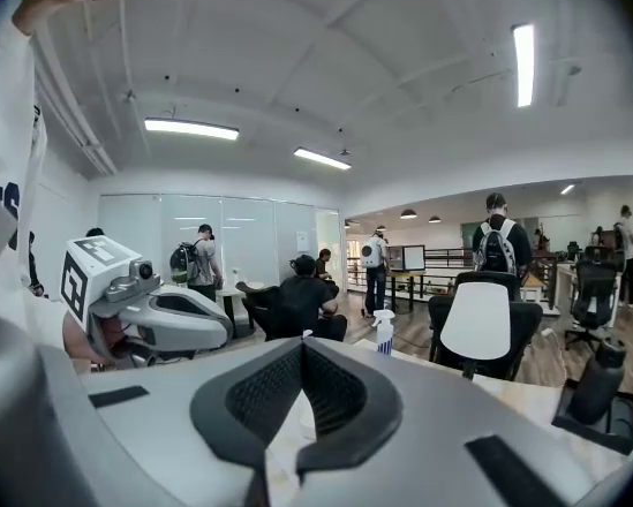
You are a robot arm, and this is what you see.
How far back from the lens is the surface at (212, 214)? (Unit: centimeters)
288.5cm

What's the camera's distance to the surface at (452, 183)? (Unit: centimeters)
264.5cm

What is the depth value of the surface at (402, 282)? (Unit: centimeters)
367.1cm

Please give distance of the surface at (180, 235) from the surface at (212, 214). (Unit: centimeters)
69.4cm

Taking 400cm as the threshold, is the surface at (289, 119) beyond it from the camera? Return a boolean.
false

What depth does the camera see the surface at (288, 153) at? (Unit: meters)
3.743m

